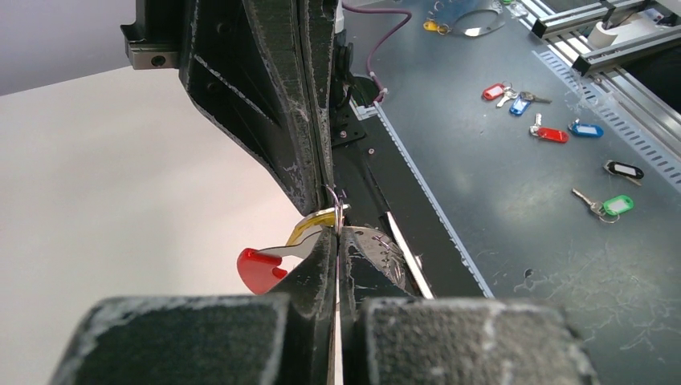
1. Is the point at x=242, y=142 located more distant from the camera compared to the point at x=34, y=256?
no
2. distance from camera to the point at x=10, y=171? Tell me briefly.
The point at x=10, y=171 sits about 21.4in away.
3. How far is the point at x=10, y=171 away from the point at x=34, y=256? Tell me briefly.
I get 7.0in.
